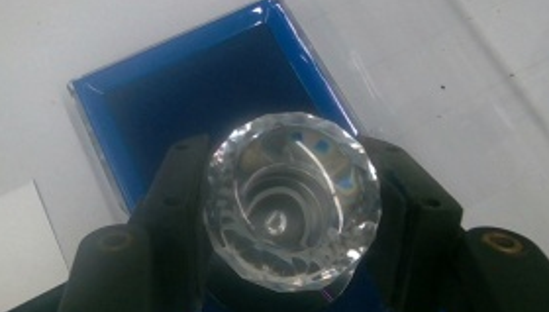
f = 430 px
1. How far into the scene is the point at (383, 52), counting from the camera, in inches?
7.1
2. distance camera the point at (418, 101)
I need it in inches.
6.9
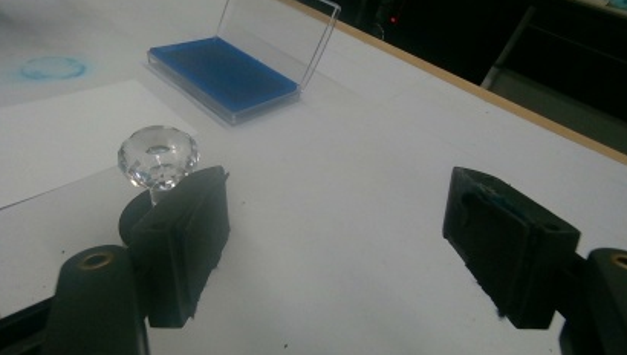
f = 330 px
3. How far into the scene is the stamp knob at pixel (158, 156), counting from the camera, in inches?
5.9
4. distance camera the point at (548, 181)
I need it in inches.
13.2
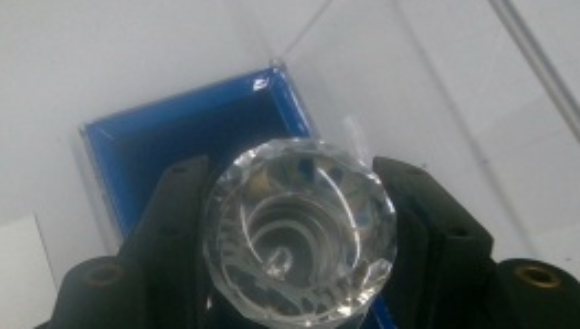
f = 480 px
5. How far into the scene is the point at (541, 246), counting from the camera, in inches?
8.4
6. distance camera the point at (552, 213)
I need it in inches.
8.7
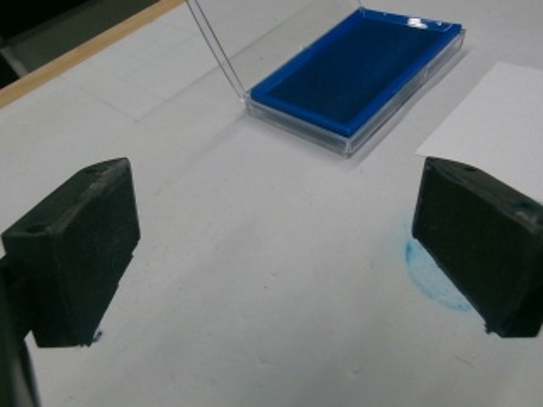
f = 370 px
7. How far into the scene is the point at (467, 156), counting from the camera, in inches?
8.0
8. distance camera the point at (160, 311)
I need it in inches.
6.8
